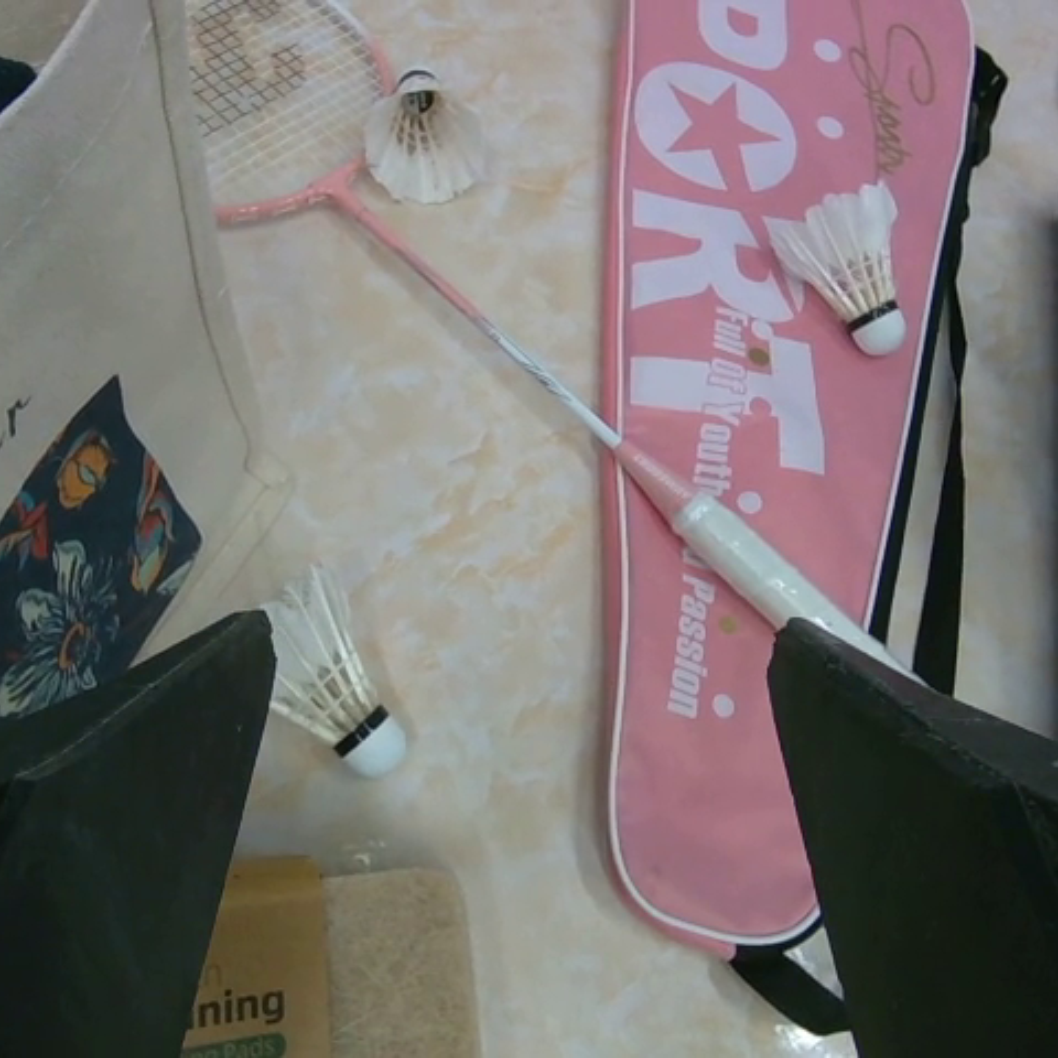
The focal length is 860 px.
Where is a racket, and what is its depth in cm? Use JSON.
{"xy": [289, 71], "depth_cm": 49.1}
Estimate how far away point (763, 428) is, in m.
0.434
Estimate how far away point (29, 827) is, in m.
0.078
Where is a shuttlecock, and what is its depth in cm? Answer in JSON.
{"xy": [834, 252], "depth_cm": 44.7}
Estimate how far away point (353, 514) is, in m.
0.399
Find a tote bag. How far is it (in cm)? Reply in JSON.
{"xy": [29, 461], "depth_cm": 22.2}
